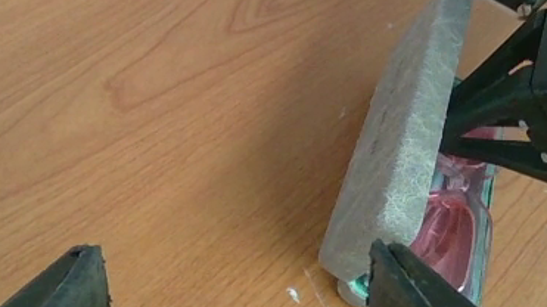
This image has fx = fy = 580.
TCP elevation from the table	18 cm
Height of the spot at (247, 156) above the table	0 cm
